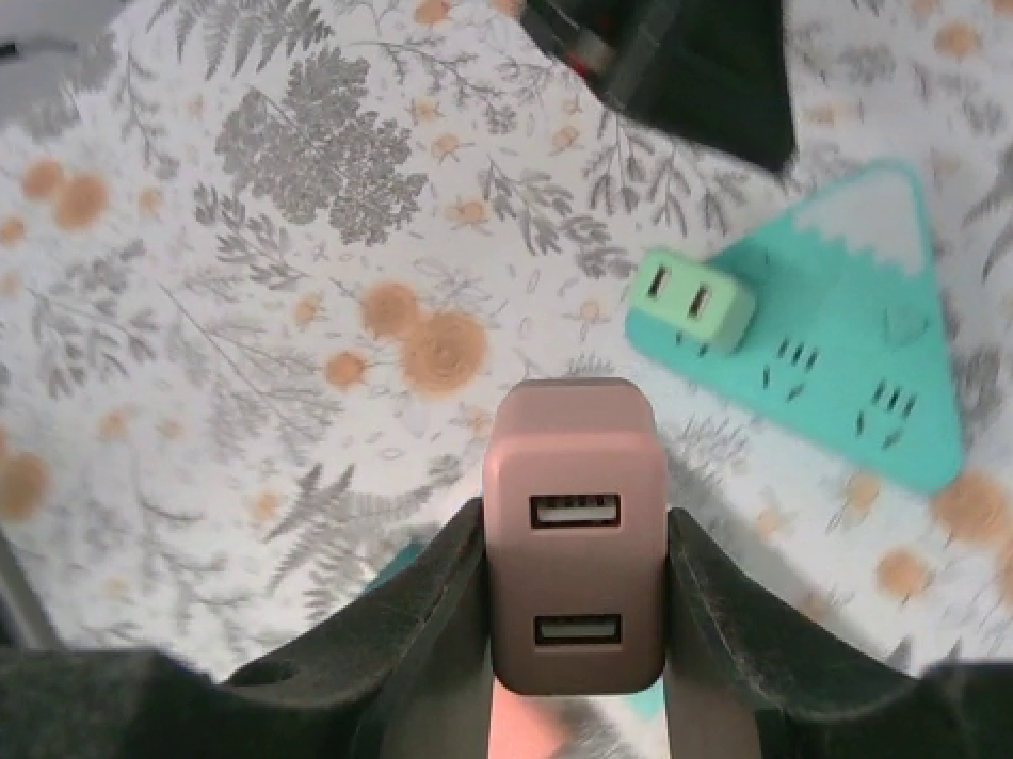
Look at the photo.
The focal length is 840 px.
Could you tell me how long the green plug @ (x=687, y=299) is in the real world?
~2 inches
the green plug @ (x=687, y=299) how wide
~1 inch
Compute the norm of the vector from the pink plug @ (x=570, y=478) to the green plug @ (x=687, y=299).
~8 inches
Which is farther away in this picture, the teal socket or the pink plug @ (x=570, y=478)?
the teal socket
